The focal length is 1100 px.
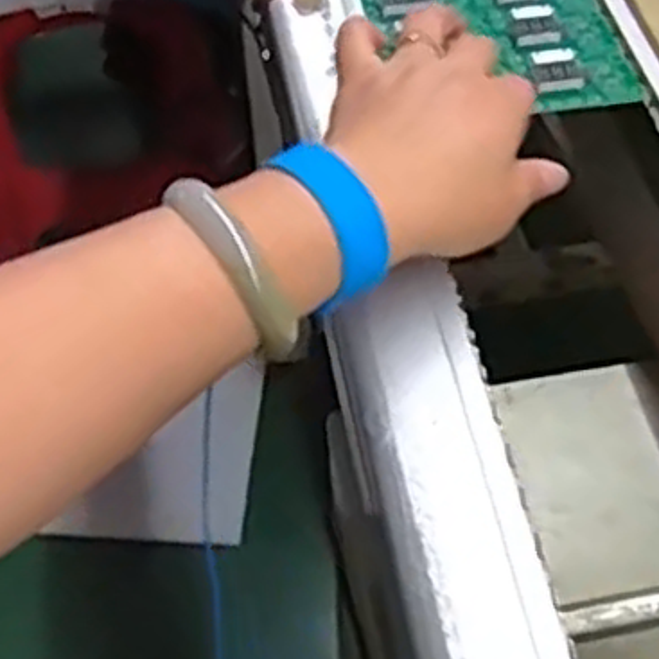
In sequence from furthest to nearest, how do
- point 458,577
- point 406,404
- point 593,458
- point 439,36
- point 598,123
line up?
point 598,123 → point 593,458 → point 439,36 → point 406,404 → point 458,577

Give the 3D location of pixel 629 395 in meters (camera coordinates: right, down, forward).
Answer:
(0.154, 0.034, 0.565)

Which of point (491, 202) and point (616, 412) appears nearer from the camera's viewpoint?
point (491, 202)

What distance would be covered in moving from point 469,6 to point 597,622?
33.2 cm

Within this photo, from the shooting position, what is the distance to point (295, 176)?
38.8 cm

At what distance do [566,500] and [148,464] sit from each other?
2.790 feet

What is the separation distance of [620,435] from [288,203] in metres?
0.253

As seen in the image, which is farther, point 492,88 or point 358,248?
point 492,88

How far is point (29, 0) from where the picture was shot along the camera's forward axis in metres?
1.239

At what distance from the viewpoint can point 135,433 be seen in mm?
364

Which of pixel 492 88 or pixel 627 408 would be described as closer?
pixel 492 88

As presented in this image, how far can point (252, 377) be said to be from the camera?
1310mm

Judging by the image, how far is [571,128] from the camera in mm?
646

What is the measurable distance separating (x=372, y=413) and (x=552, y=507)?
0.485 ft

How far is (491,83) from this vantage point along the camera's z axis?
0.462 meters

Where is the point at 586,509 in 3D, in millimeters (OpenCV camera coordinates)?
(122, 85, 526)

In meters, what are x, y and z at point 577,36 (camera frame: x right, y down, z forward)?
(0.130, -0.154, 0.569)

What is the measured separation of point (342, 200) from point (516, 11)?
0.254 m

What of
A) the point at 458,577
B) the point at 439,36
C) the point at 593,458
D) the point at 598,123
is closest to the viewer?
the point at 458,577

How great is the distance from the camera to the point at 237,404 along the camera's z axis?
1.306 m

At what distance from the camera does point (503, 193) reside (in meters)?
0.447

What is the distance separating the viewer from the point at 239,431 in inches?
50.98

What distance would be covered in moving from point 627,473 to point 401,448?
179 millimetres
